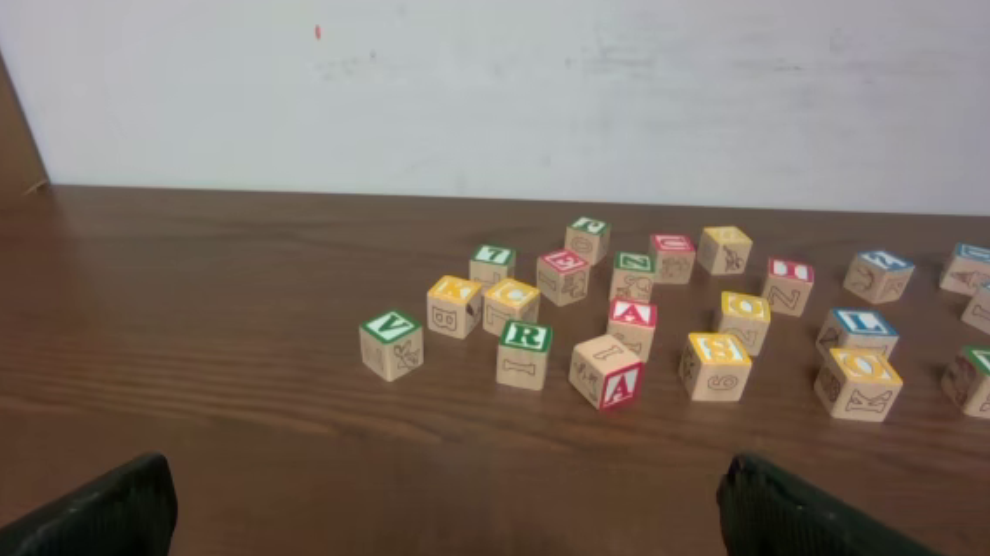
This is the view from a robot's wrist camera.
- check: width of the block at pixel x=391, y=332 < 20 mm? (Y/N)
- N
